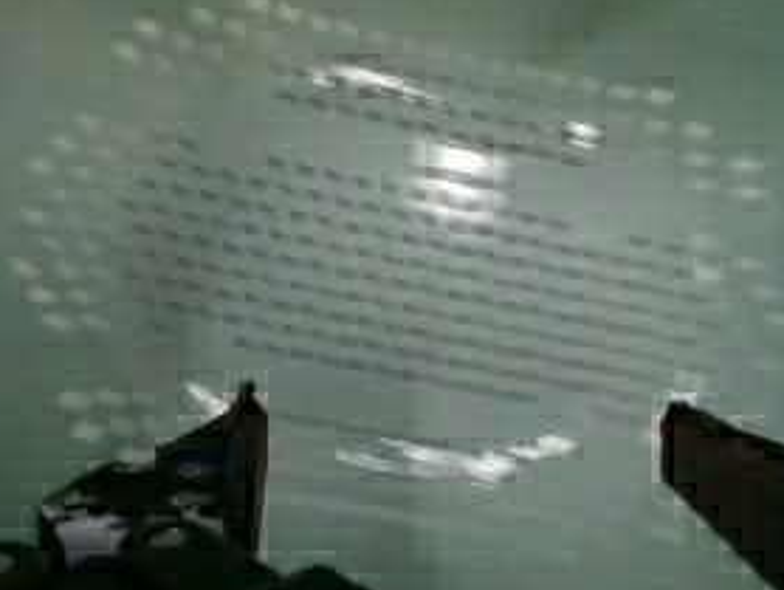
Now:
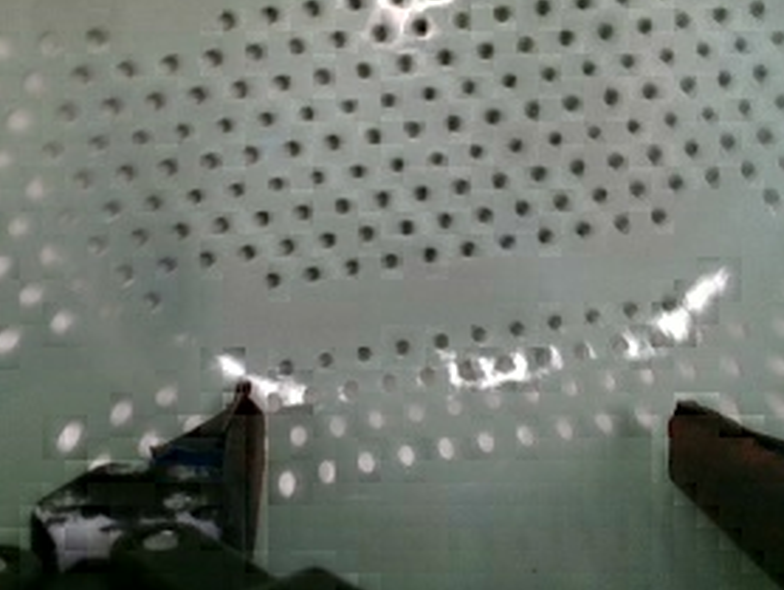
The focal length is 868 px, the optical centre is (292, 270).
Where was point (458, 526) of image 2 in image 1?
out of view
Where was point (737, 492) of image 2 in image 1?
on the gripper
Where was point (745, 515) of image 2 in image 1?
on the gripper
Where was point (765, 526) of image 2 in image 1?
on the gripper
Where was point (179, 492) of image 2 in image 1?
on the gripper
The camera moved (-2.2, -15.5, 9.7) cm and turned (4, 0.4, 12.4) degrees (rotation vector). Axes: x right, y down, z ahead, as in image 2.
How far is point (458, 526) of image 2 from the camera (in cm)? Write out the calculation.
Match in image 1: out of view, so can't triangulate
Estimated depth ≈ 17.5 cm
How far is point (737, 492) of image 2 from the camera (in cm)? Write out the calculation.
Match in image 1: it moves with the camera, so can't triangulate
Estimated depth ≈ 14.7 cm
